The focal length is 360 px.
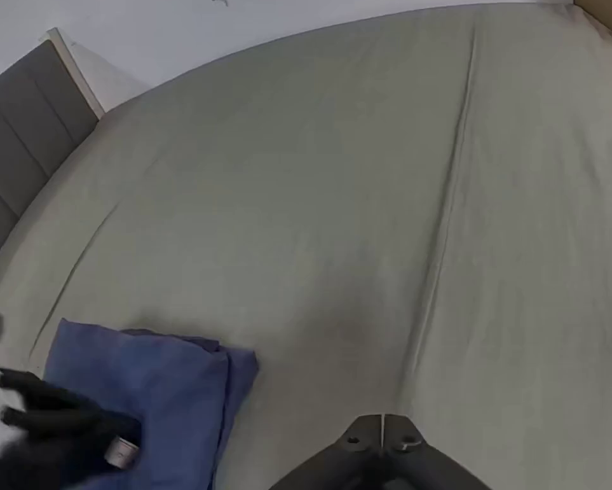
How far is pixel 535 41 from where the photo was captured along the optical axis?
1.574ft

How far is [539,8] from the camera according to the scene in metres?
0.61

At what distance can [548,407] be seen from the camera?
16.5cm

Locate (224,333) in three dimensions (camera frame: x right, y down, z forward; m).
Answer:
(-0.070, 0.072, 0.293)

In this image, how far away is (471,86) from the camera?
0.42 metres

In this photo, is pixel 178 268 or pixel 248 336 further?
pixel 178 268

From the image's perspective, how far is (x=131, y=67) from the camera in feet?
3.38

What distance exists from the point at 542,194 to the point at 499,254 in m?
0.08

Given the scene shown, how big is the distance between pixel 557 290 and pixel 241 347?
0.24 metres

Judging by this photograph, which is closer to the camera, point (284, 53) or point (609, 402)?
point (609, 402)

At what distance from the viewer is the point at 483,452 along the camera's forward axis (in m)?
0.17

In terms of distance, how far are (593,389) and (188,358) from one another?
269 mm

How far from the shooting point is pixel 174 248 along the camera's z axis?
0.40m

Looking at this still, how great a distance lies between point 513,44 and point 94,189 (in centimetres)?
80.8

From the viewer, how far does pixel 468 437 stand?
0.574 ft

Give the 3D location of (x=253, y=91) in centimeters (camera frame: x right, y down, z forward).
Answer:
(-10.7, -28.3, 64.0)

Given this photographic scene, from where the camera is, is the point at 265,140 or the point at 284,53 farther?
the point at 284,53

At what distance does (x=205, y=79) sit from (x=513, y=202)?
0.81 meters

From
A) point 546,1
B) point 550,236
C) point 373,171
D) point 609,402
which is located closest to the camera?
point 609,402

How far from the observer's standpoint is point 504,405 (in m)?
0.18

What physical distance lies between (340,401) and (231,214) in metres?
0.24

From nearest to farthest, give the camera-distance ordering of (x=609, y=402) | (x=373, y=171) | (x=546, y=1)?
1. (x=609, y=402)
2. (x=373, y=171)
3. (x=546, y=1)

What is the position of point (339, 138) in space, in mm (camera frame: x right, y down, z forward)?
(37, -128, 423)
